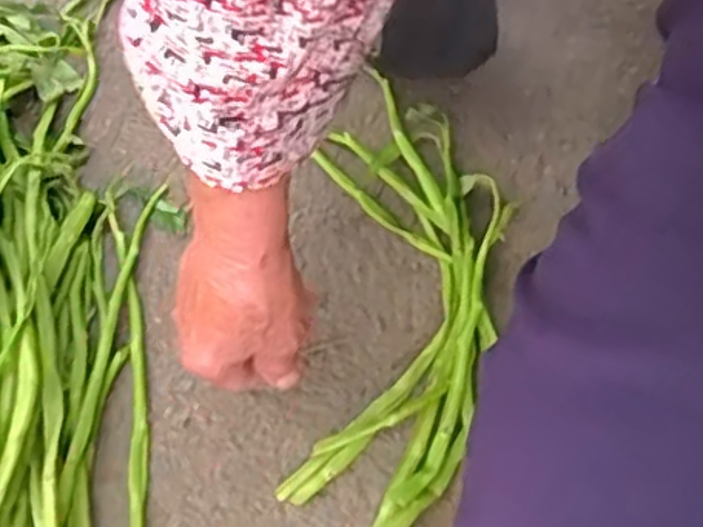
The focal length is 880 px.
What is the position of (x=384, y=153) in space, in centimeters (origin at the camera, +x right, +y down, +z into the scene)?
(2.3, -7.6, 60.7)

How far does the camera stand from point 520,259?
0.593m

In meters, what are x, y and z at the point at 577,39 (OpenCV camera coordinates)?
(0.171, -0.171, 0.675)

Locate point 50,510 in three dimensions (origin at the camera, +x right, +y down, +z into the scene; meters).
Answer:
(-0.164, 0.135, 0.473)

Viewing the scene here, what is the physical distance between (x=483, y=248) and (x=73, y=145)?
284 millimetres

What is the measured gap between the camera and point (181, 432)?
532 millimetres

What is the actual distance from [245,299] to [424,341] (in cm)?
18.4

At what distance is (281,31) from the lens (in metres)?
0.330

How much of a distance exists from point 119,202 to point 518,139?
285 mm

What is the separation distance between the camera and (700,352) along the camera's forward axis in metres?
0.180

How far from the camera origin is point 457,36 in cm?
55.4

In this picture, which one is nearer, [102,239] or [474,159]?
[102,239]

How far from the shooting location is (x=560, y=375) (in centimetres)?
22.1

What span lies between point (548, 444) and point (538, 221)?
38.4cm

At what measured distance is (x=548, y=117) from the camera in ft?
2.122

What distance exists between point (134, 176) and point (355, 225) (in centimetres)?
15.4

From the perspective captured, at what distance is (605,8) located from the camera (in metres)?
0.686

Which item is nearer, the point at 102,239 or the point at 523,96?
the point at 102,239

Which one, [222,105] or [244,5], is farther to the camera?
[222,105]

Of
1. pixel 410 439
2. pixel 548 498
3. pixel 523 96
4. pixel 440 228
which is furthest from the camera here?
pixel 523 96

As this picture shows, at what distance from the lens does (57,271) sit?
535 millimetres

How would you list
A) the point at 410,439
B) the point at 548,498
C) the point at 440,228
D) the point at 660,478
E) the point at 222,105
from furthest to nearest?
the point at 440,228 > the point at 410,439 > the point at 222,105 > the point at 548,498 > the point at 660,478

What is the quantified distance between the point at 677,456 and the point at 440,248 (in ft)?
1.284
